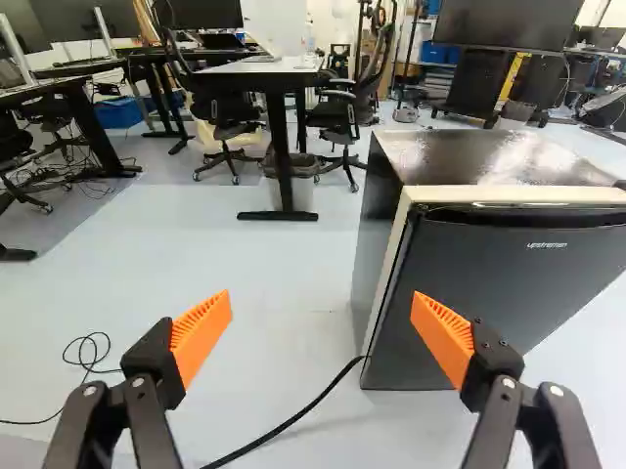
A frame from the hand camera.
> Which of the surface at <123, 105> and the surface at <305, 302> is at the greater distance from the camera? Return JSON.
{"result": "surface at <123, 105>"}
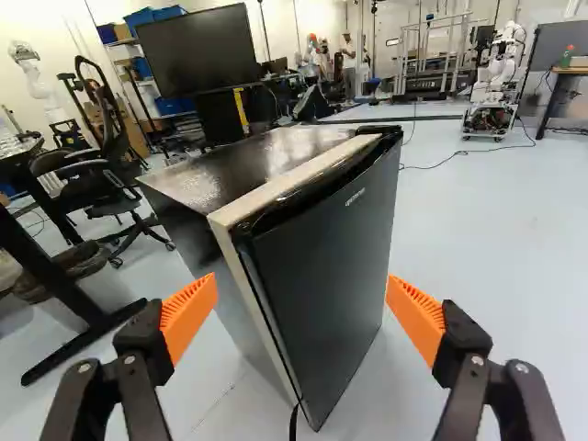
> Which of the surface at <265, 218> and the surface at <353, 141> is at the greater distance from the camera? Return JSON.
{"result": "surface at <353, 141>"}
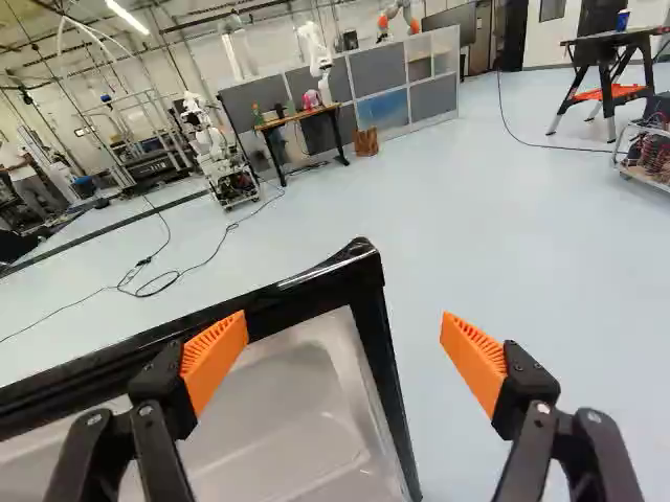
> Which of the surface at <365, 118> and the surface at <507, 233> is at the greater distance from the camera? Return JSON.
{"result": "surface at <365, 118>"}
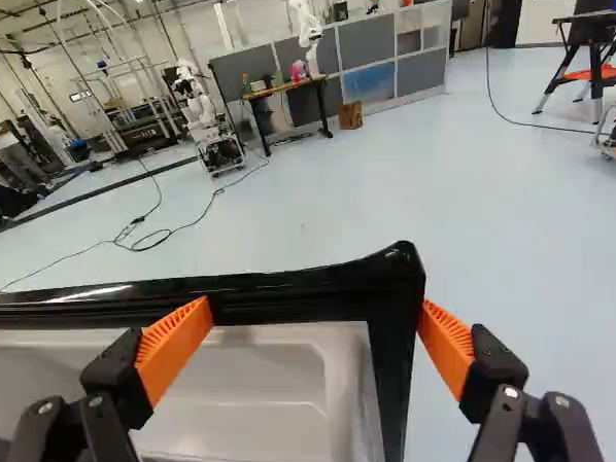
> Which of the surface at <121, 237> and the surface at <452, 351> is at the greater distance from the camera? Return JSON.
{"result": "surface at <121, 237>"}
